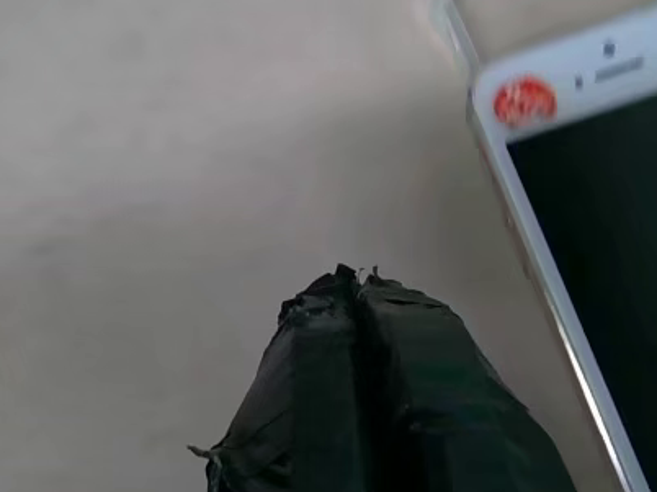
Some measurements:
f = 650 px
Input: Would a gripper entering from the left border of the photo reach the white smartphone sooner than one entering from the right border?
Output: no
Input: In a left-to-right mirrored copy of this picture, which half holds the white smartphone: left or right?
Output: left
